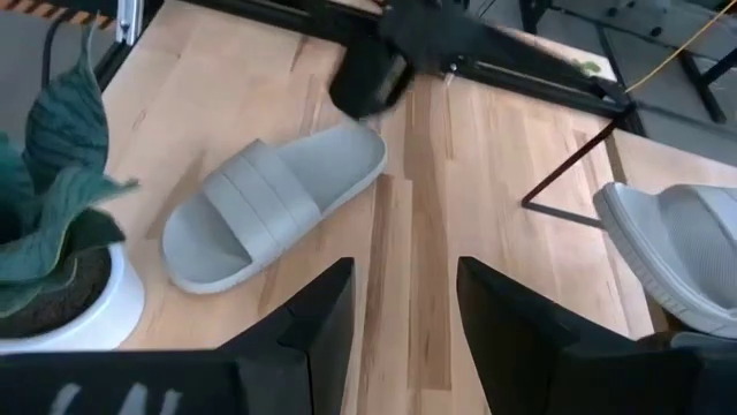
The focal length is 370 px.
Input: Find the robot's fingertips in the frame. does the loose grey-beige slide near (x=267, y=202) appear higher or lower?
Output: higher
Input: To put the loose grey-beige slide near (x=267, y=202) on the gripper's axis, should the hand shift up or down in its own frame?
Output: down
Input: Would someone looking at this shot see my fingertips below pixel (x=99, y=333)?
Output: no
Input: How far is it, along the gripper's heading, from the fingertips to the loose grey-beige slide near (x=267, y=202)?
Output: 8.5 in
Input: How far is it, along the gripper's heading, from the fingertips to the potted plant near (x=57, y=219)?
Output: 1.6 in
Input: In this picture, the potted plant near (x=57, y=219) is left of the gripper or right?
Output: left
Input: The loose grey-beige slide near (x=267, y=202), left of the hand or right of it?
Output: left
